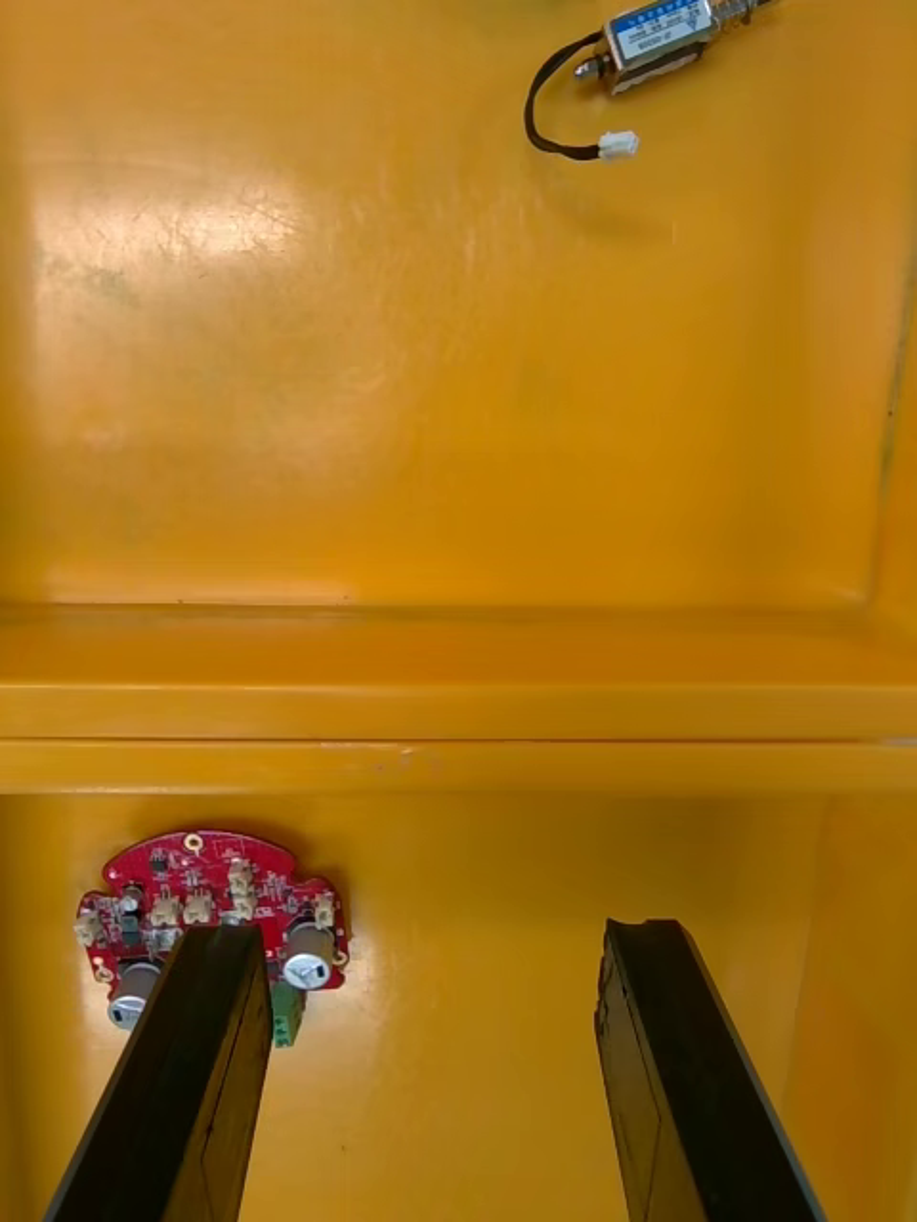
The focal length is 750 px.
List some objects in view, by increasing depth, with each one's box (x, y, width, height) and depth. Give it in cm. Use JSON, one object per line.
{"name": "metal solenoid", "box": [523, 0, 247, 160], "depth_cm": 20.4}
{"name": "yellow plastic bin", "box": [0, 0, 917, 1222], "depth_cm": 24.7}
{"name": "red circuit board", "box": [76, 831, 274, 166], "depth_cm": 25.2}

